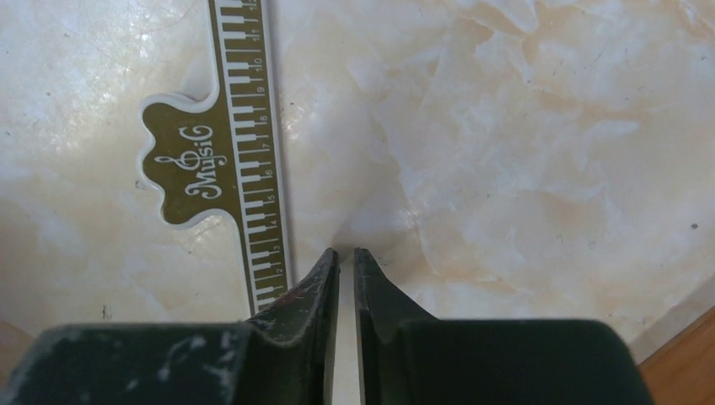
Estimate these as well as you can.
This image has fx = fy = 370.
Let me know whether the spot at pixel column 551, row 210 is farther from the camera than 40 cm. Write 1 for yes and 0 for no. 0
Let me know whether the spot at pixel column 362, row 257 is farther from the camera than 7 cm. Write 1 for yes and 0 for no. 1
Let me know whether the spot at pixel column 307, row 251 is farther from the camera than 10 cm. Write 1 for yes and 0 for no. 1
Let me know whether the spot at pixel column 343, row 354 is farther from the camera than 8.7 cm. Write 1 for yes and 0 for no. 1
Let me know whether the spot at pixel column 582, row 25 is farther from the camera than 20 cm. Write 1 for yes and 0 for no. 0
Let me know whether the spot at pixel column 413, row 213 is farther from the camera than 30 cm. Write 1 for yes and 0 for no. 0
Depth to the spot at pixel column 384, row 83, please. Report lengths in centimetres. 13.0 cm
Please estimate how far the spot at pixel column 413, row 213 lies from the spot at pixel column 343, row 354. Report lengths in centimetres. 7.3 cm
